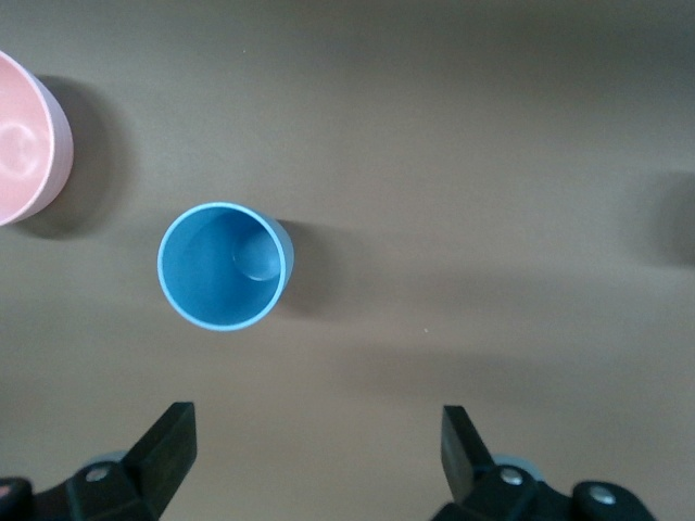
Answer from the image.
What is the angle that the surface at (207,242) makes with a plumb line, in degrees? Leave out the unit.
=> 7
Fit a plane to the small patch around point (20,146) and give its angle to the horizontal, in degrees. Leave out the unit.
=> 2
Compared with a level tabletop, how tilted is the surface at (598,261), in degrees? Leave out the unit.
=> 0
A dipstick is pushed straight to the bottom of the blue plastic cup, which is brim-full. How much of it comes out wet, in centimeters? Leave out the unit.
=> 10.3
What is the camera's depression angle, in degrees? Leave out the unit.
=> 83
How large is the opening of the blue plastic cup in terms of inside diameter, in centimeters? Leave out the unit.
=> 7.4
